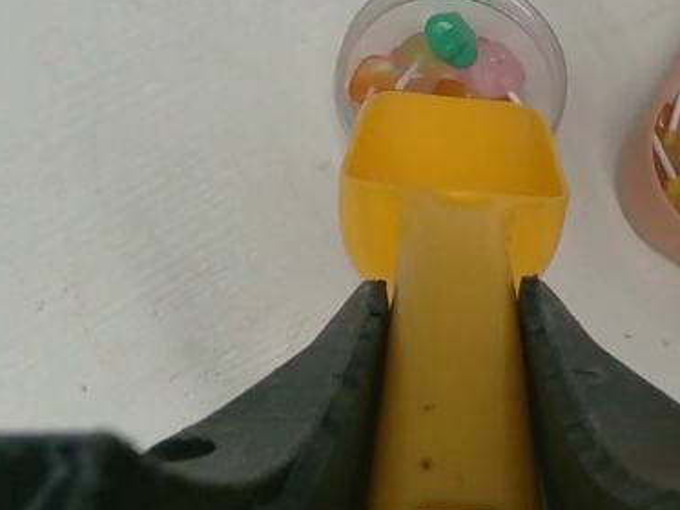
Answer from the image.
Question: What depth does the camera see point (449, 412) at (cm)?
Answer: 11.2 centimetres.

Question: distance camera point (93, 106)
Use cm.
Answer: 33.5 centimetres.

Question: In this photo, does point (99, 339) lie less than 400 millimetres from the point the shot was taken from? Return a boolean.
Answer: True

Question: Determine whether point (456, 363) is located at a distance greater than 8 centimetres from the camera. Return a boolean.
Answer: True

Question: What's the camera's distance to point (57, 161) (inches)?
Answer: 13.0 inches.

